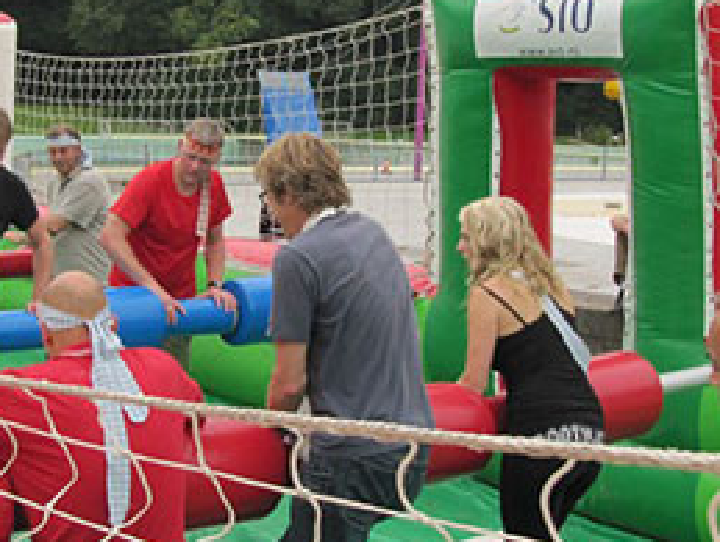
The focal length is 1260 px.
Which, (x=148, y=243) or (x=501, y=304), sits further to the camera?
(x=148, y=243)

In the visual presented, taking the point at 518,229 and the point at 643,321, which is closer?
the point at 518,229

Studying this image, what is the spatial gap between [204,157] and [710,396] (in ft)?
6.89

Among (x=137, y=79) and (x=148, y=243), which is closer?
(x=148, y=243)

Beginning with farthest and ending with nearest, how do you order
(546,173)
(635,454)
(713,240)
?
(546,173) > (713,240) > (635,454)

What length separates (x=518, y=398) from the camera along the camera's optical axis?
3.42 meters

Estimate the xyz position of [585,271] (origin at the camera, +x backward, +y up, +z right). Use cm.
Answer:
(-1334, 0, 232)

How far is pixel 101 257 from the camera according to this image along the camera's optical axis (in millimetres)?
5913

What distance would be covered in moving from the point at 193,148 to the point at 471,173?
48.9 inches

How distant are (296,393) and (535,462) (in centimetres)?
73

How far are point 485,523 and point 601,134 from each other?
28.7 m

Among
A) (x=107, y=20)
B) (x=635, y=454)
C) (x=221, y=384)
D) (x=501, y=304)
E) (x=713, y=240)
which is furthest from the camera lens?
(x=107, y=20)

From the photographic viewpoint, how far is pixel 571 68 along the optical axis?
5.20 metres

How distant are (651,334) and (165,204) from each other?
1.97 m

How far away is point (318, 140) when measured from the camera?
309cm

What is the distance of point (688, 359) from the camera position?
479cm

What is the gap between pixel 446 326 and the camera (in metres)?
5.42

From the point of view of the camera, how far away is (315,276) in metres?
2.92

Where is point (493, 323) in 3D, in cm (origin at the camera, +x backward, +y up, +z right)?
(-337, -14, 35)

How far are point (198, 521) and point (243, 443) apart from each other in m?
0.26

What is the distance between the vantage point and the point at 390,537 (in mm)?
4873

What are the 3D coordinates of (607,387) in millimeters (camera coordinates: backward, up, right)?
(-3982, -360, 758)

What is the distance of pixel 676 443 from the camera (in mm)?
4918
